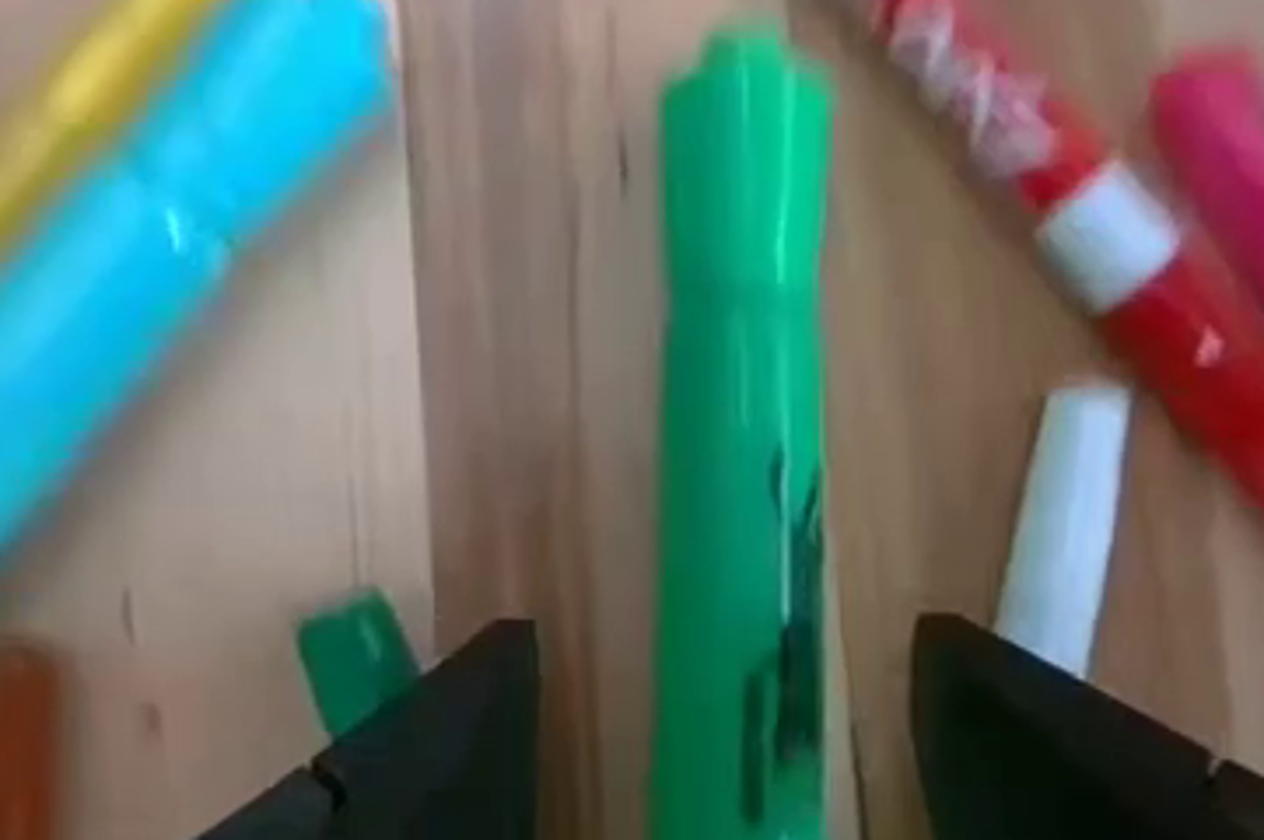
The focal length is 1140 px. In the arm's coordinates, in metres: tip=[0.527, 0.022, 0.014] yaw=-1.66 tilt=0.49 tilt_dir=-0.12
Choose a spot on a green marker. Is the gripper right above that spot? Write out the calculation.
Green marker: at (737, 803)
Going straight down, the gripper lands at: (739, 660)
Gap right in the picture ≈ 0.000 m
Gap up in the picture ≈ -0.013 m
Picture right, in the arm's axes = (cos(yaw), sin(yaw)) = (cos(-1.66), sin(-1.66)) = (-0.089, -0.996)
Picture up, in the arm's axes = (-sin(yaw), cos(yaw)) = (0.996, -0.089)
Move = gap right * picture right + gap up * picture up = 0.000 * (-0.089, -0.996) + (-0.013) * (0.996, -0.089) = (-0.013, 0.001) m
Goal = tip + move = (0.527, 0.022) + (-0.013, 0.001) = (0.514, 0.023) m
Length of the move = sqrt((-0.013)^2 + 0.001^2) = 0.013 m
Lined up (within 0.02 m)? 0.013 < 0.02, so yes
